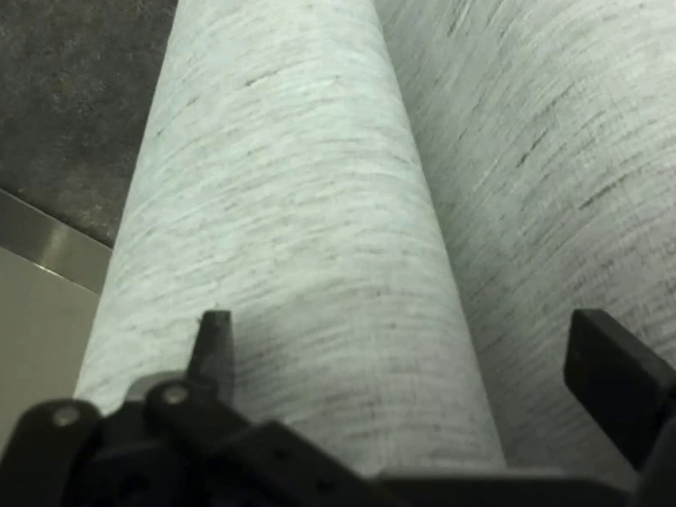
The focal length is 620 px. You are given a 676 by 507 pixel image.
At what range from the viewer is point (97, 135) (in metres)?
1.625

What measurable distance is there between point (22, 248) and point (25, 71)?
1.689 feet

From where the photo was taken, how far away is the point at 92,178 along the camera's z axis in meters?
1.720

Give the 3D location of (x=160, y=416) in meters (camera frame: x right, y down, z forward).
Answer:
(-0.031, 0.029, 0.107)

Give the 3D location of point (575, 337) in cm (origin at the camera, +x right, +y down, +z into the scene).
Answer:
(5.9, 2.1, 16.3)

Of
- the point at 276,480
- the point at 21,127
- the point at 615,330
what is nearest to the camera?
the point at 276,480

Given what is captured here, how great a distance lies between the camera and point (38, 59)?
147.1cm

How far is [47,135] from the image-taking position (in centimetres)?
161.4

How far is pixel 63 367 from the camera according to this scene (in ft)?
5.650

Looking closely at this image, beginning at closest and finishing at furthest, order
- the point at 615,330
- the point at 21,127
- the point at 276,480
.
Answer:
the point at 276,480 → the point at 615,330 → the point at 21,127

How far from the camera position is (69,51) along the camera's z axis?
4.804 ft

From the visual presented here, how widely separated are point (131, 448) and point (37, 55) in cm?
161.3

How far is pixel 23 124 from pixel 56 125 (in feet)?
0.292

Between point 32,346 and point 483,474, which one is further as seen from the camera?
point 32,346

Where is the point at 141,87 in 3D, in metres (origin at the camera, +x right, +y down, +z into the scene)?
(-0.501, -0.423, 1.542)

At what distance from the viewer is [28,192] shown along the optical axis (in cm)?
174.3

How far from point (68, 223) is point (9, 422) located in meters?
0.599

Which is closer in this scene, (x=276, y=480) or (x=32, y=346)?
(x=276, y=480)

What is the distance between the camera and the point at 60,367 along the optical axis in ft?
5.639

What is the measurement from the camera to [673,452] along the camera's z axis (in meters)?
0.097

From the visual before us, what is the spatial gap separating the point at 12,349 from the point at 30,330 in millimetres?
71

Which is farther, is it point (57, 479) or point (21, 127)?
point (21, 127)

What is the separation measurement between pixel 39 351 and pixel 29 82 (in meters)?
0.738
